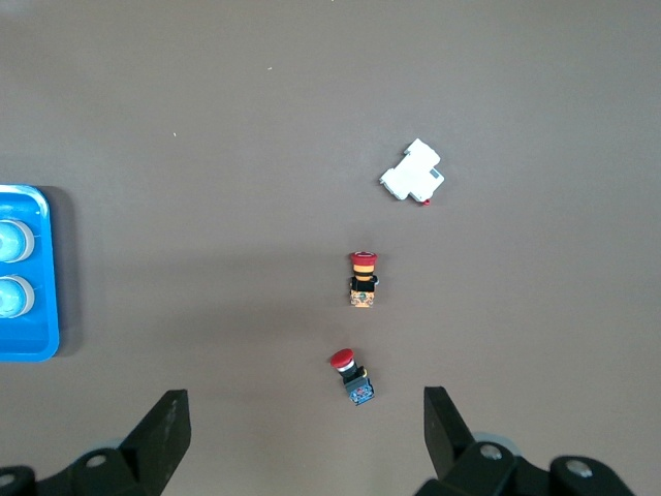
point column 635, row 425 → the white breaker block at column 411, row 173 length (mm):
527
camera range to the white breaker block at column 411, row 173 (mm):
539
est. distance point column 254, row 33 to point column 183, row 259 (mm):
341
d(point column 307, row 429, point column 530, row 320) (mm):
382
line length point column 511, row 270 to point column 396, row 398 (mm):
262
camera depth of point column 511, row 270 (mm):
588
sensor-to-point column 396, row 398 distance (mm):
618
